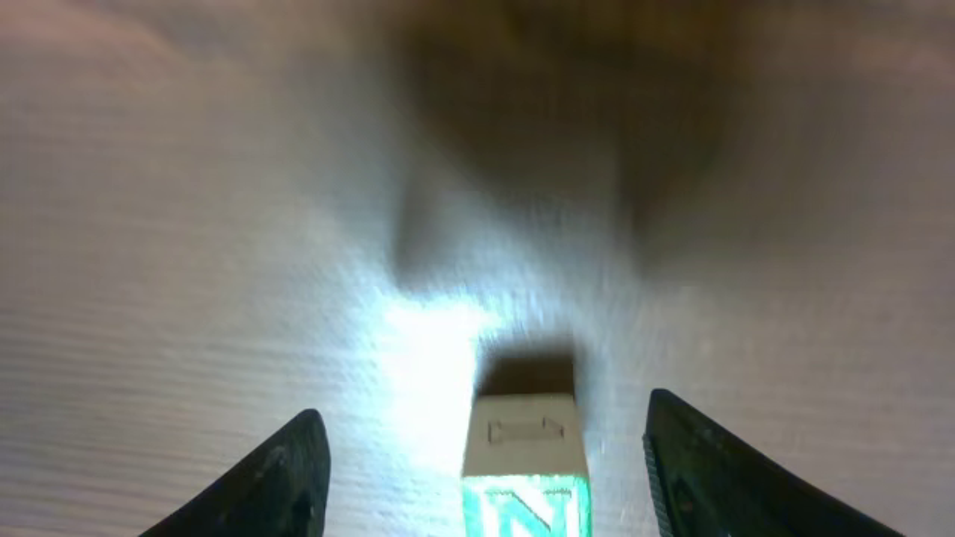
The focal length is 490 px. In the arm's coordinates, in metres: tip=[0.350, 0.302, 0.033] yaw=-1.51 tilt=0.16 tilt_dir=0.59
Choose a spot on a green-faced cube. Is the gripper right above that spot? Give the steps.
Green-faced cube: pixel (525, 484)
Going straight down, the gripper lands at: (485, 350)
Error right in the picture ≈ 0.011 m
Error up in the picture ≈ -0.018 m
Picture right, in the arm's axes = (cos(yaw), sin(yaw)) = (cos(-1.51), sin(-1.51)) = (0.061, -0.998)
Picture up, in the arm's axes = (-sin(yaw), cos(yaw)) = (0.998, 0.061)
Move = error right × picture right + error up × picture up = 0.011 × (0.061, -0.998) + (-0.018) × (0.998, 0.061) = (-0.017, -0.012) m
New position = tip + move = (0.350, 0.302) + (-0.017, -0.012) = (0.333, 0.290) m
Length of the move = √((-0.017)² + (-0.012)²) = 0.021 m
Lined up (within 0.02 m)? 0.021 ≥ 0.02, so no
